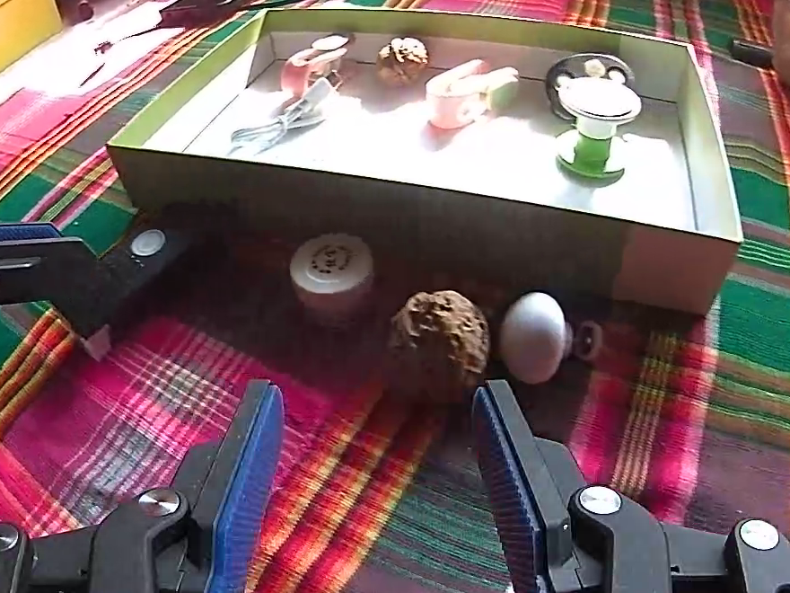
**Seen from the wrist camera, is moving the white round cap at <333, 273> toward the box at <483, 200> a move to the right or to the left?**
right

**Please say whether the white round cap at <333, 273> is too wide for gripper fingers that open to 2 inches. (Y/N)**
N

